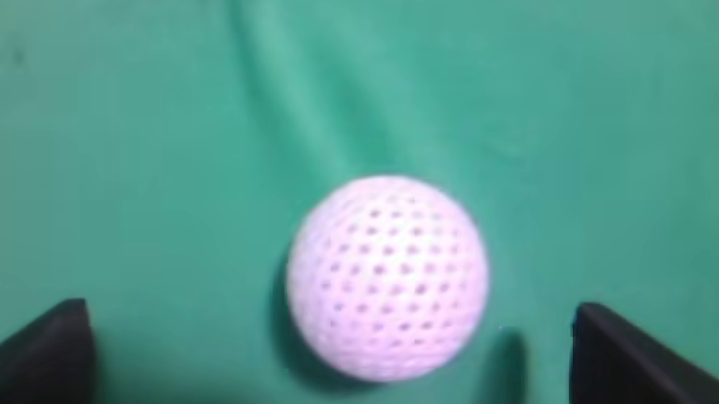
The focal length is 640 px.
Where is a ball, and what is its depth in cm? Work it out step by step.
Position in the image: (387, 279)
Endpoints: (389, 175), (389, 380)
Size in the image = 380 - 175 = 205 px
Real size ≈ 3.9 cm
Distance from the camera = focal length · real size / size in the image = 640 · 3.9 / 205 = 12.2 cm
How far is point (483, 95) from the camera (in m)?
0.145
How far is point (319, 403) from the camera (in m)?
0.160
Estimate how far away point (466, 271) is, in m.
0.121
